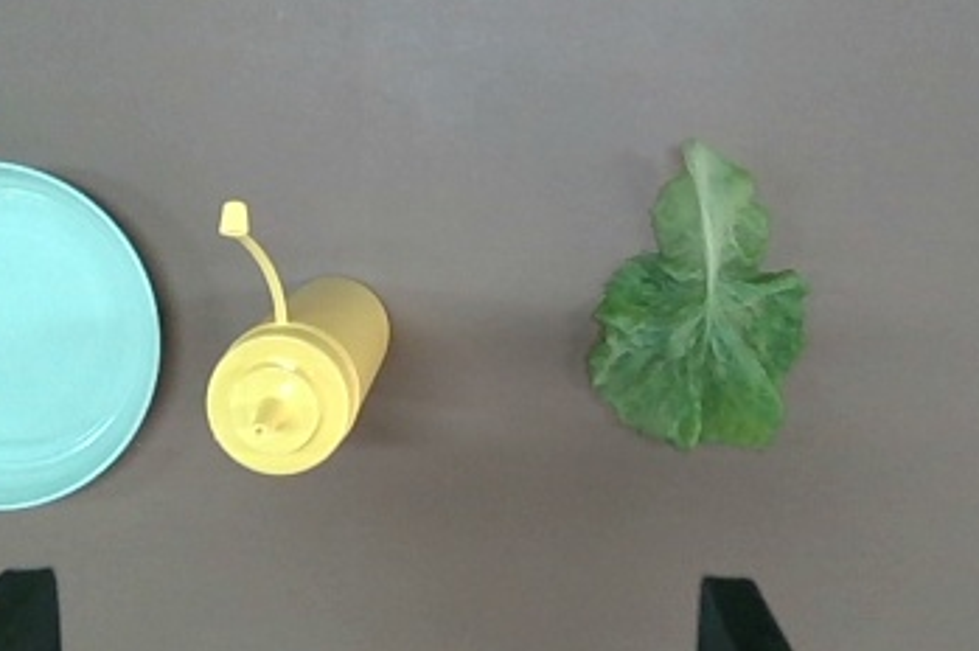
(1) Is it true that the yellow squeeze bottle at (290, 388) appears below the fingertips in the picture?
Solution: No
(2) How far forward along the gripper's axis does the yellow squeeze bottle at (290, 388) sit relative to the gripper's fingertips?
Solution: About 28.2 centimeters
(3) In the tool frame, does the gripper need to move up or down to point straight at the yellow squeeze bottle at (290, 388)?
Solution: Down
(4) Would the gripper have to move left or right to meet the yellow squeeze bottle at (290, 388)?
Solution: Left
